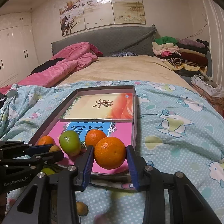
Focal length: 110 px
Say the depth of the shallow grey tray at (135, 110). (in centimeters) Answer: roughly 24 cm
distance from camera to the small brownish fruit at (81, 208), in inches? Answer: roughly 4 in
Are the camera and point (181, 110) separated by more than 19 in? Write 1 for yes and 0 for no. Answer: 0
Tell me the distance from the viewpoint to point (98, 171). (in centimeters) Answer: roughly 15 cm
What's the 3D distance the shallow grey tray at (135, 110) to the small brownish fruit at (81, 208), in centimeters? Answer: roughly 22 cm
